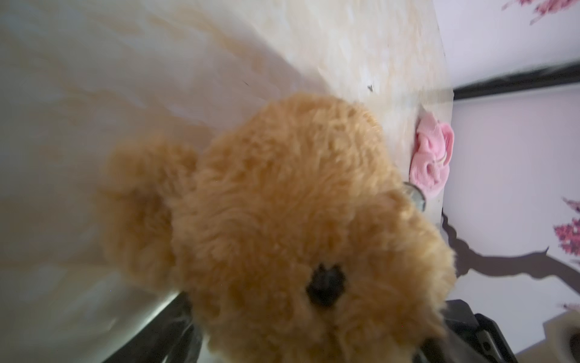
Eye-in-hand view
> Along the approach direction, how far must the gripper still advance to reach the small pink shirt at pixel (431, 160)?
Around 10.3 in.
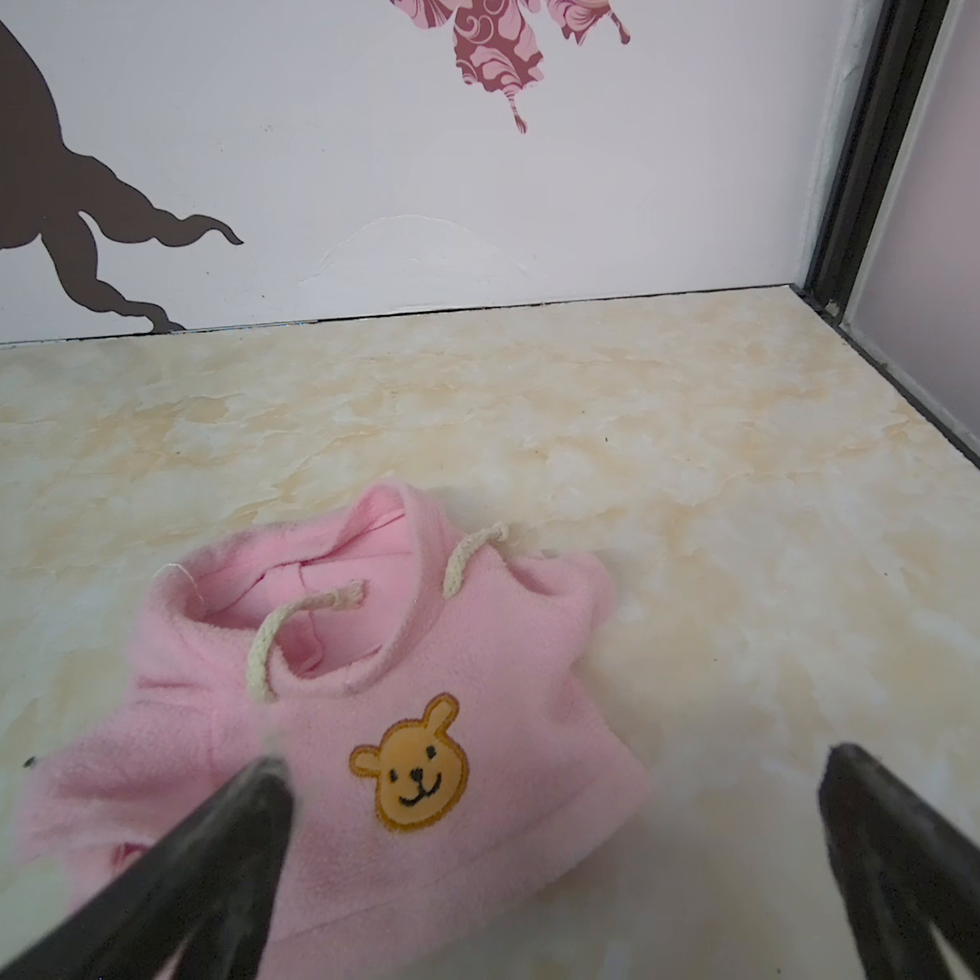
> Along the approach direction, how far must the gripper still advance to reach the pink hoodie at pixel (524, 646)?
Around 3.9 in.
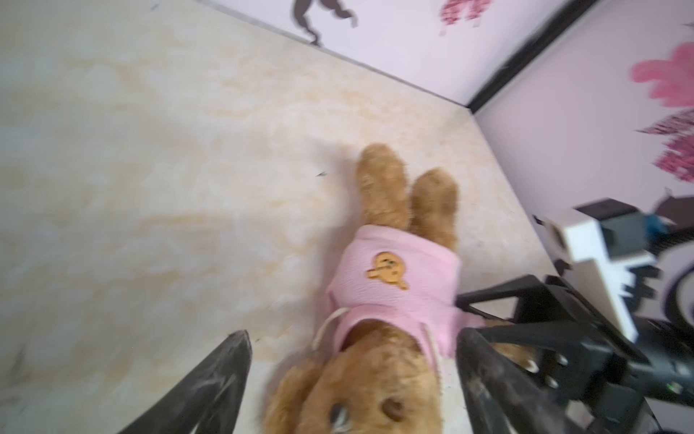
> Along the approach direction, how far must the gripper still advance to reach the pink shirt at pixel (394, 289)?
Around 4.1 in.
